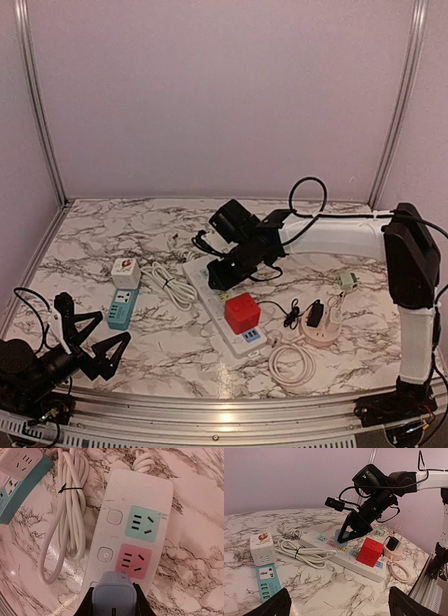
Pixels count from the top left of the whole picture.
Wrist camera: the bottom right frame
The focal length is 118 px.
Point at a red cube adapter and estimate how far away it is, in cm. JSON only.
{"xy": [371, 549], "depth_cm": 32.1}
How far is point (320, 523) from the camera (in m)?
0.586
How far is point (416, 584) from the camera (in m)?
0.337
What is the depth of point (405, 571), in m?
0.397
